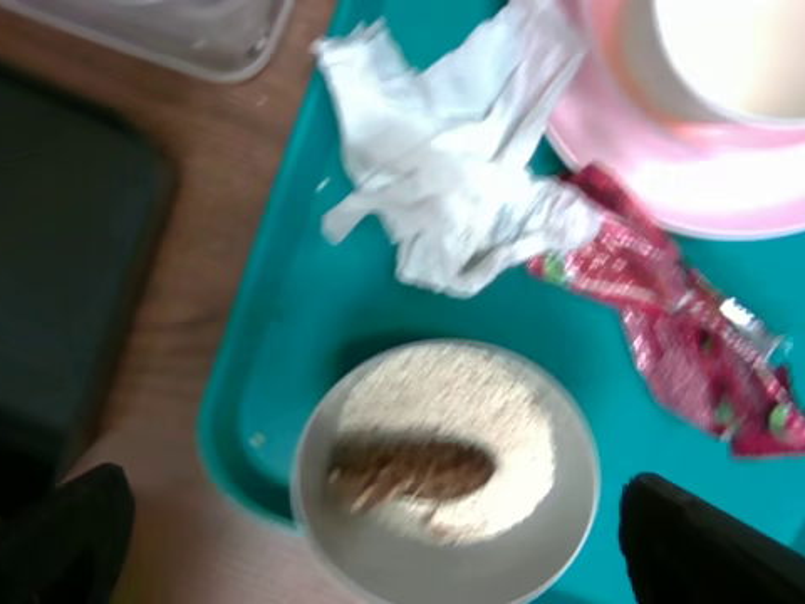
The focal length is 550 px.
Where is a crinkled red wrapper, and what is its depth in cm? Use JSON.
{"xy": [715, 380], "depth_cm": 22.0}
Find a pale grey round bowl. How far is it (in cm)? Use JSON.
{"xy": [401, 571], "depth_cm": 23.9}
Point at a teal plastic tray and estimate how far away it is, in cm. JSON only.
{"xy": [322, 311], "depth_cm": 25.3}
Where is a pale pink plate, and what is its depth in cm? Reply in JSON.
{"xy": [721, 192], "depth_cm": 22.5}
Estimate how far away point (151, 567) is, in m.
0.283
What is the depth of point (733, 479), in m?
0.257
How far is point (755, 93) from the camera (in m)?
0.144
